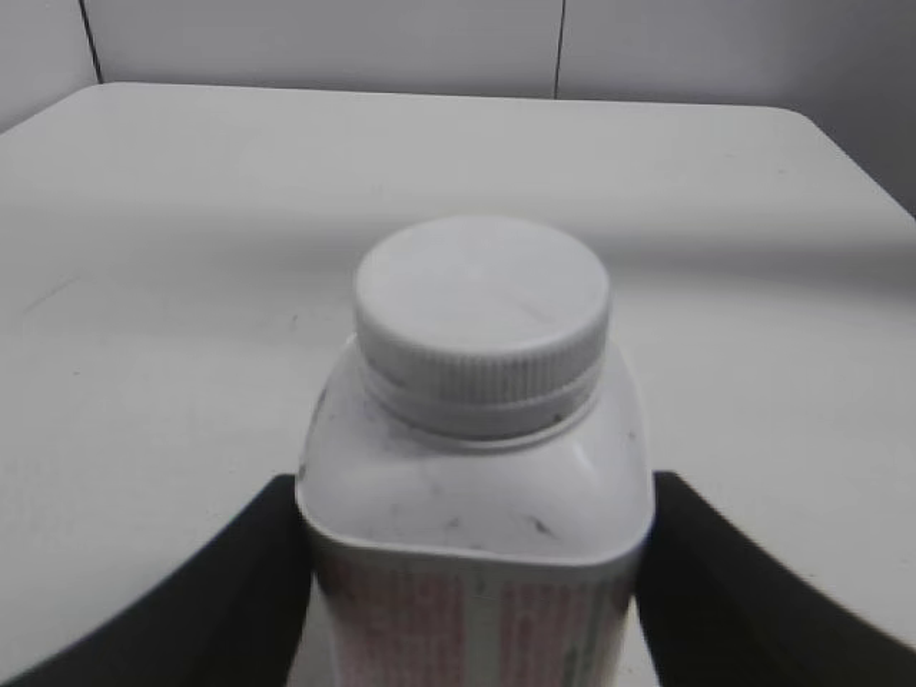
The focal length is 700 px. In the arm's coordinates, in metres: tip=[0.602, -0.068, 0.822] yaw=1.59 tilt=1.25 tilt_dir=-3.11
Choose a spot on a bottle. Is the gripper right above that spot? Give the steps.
Bottle: at (475, 544)
Spot straight below the gripper: (471, 505)
Offset right in the image ≈ 0.001 m
Offset up in the image ≈ -0.017 m
Image right, in the arm's axes = (cos(yaw), sin(yaw)) = (cos(1.59), sin(1.59)) = (-0.019, 1.000)
Image up, in the arm's axes = (-sin(yaw), cos(yaw)) = (-1.000, -0.019)
Move = offset right × image right + offset up × image up = 0.001 × (-0.019, 1.000) + (-0.017) × (-1.000, -0.019) = (0.017, 0.001) m
New position = tip + move = (0.602, -0.068) + (0.017, 0.001) = (0.619, -0.067) m
Distance to move = √(0.017² + 0.001²) = 0.017 m
Lined up (within 0.02 m)? 0.017 < 0.02, so yes
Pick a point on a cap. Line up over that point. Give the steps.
Cap: at (483, 322)
Spot straight below the gripper: (471, 505)
Offset right in the image ≈ 0.002 m
Offset up in the image ≈ -0.001 m
Image right, in the arm's axes = (cos(yaw), sin(yaw)) = (cos(1.59), sin(1.59)) = (-0.019, 1.000)
Image up, in the arm's axes = (-sin(yaw), cos(yaw)) = (-1.000, -0.019)
Move = offset right × image right + offset up × image up = 0.002 × (-0.019, 1.000) + (-0.001) × (-1.000, -0.019) = (0.001, 0.002) m
New position = tip + move = (0.602, -0.068) + (0.001, 0.002) = (0.603, -0.066) m
Distance to move = √(0.001² + 0.002²) = 0.002 m
Lined up before the move (within 0.02 m)? 0.002 < 0.02, so yes
